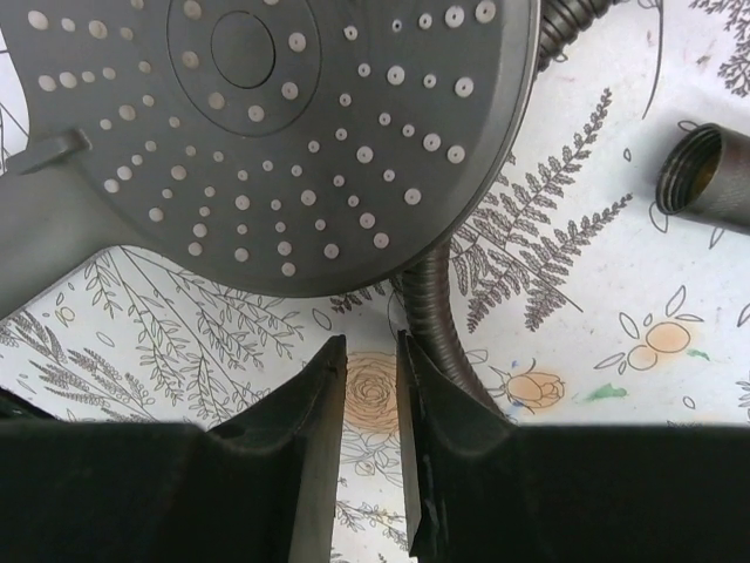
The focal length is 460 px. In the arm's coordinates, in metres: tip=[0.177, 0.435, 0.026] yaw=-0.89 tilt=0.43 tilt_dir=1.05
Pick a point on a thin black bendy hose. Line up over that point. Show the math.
Thin black bendy hose: at (431, 307)
Going straight down, the gripper lands at: (375, 331)
Error right in the image: about 0.019 m
Error up in the image: about 0.019 m
Image right, in the arm's axes = (cos(yaw), sin(yaw)) = (cos(-0.89), sin(-0.89)) = (0.629, -0.777)
Image up, in the arm's axes = (-sin(yaw), cos(yaw)) = (0.777, 0.629)
Move = error right * image right + error up * image up = 0.019 * (0.629, -0.777) + 0.019 * (0.777, 0.629) = (0.027, -0.003) m
Target = tip + move = (0.177, 0.435) + (0.027, -0.003) = (0.204, 0.432) m
Distance to move = sqrt(0.027^2 + (-0.003)^2) = 0.027 m
Lined up before the move (within 0.02 m)? 0.027 >= 0.02, so no
